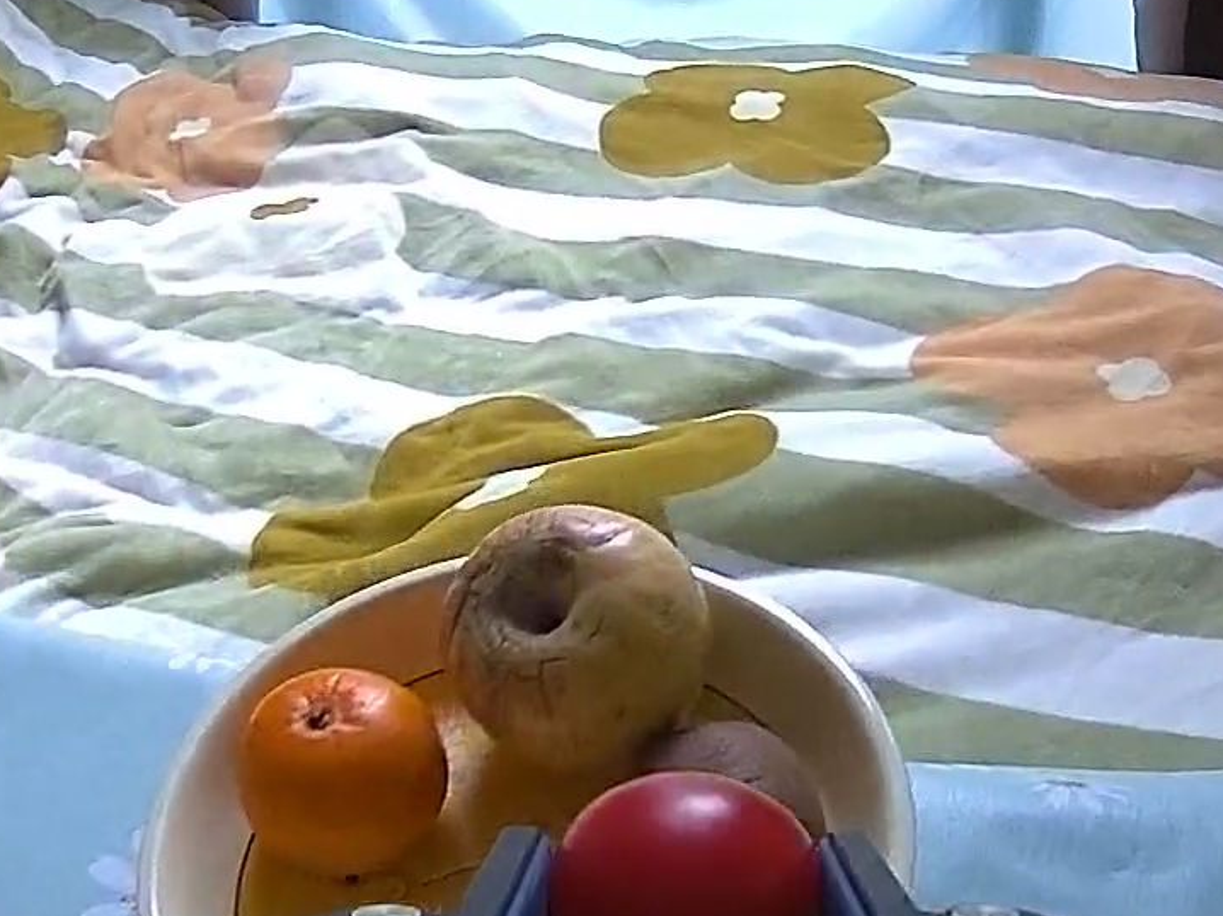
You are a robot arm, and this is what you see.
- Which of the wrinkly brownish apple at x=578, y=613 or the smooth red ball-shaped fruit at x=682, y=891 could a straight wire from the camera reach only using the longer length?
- the wrinkly brownish apple
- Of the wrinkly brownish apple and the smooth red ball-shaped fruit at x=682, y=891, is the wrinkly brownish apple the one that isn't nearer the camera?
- yes
